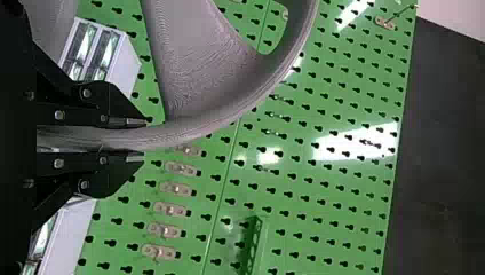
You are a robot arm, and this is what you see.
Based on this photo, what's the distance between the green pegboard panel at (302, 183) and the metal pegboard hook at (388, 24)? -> approximately 587mm
